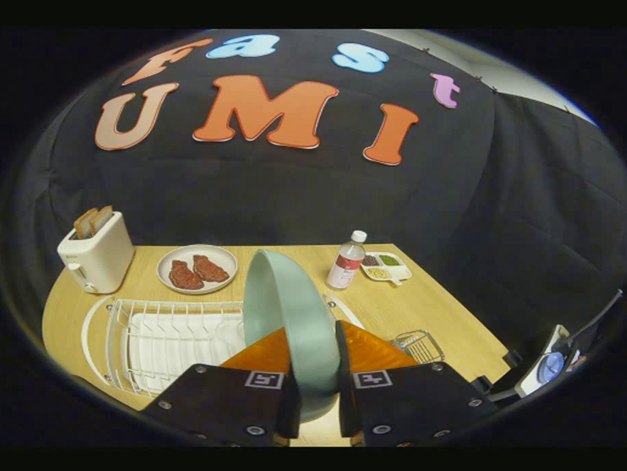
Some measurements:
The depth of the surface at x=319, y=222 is 72.0 centimetres.
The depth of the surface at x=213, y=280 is 45.6 centimetres.
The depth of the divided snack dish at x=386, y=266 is 64.7 centimetres.
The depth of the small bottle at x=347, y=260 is 47.2 centimetres.
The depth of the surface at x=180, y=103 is 40.2 centimetres.
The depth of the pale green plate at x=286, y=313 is 9.5 centimetres.
